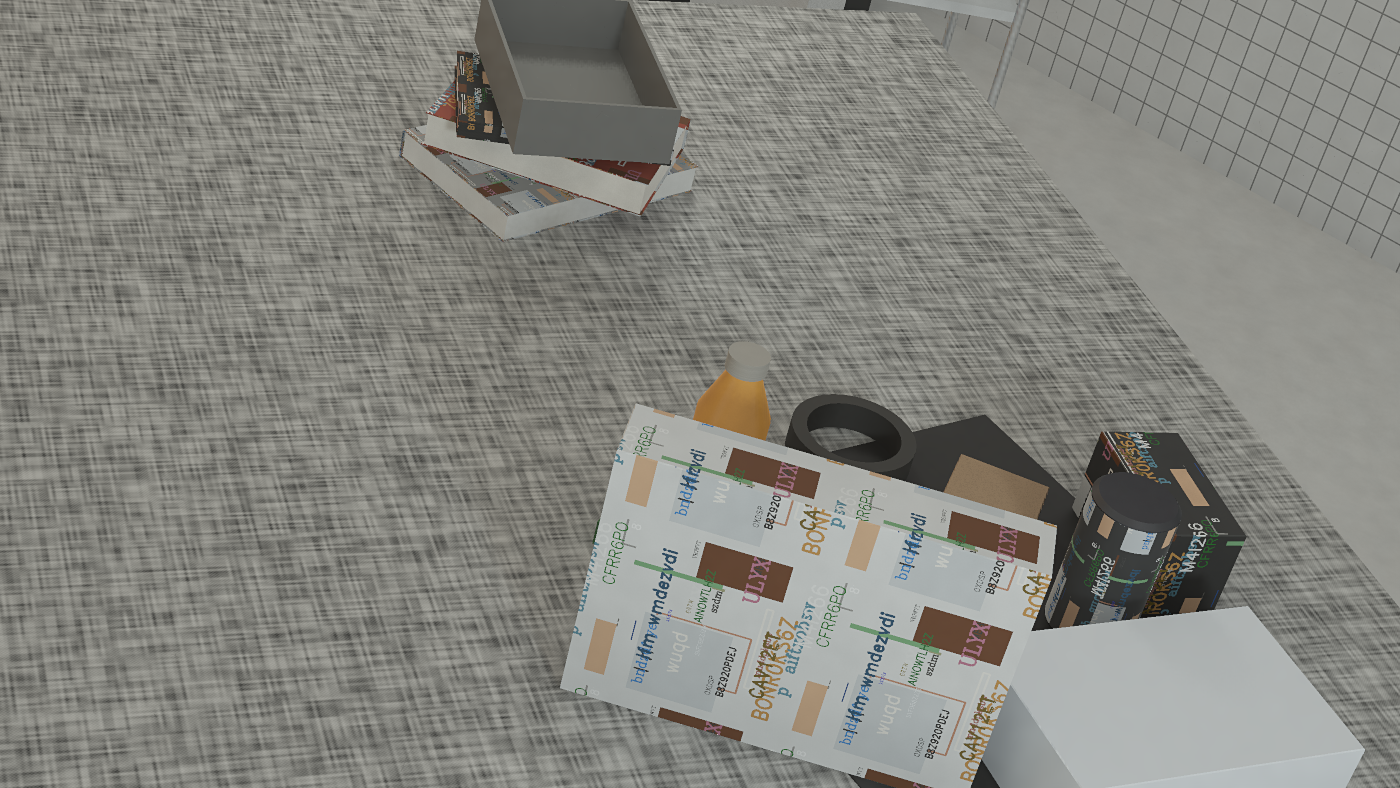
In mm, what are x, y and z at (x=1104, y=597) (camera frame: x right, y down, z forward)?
(288, 145, 1636)

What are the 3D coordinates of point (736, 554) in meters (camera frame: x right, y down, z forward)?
(0.023, 0.100, 1.432)

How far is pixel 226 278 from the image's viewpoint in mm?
1826

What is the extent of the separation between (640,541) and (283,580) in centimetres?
26.8

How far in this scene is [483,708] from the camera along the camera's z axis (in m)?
1.490

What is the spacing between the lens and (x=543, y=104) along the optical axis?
6.265ft

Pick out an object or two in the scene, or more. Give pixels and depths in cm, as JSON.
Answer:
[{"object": "box", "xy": [805, 603], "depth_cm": 144.2}, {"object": "bin", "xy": [577, 69], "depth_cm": 207.5}]

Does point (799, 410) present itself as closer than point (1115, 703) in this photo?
No

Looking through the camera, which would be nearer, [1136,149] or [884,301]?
[884,301]

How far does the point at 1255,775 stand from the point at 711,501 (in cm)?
41.0

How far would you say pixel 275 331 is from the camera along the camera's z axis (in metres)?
1.782

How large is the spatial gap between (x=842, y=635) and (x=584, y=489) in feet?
1.041

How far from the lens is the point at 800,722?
149.4cm

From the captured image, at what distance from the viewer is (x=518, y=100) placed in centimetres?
191.8

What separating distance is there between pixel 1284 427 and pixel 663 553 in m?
2.203

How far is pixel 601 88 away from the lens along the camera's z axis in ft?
6.741

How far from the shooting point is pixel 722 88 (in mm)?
2279
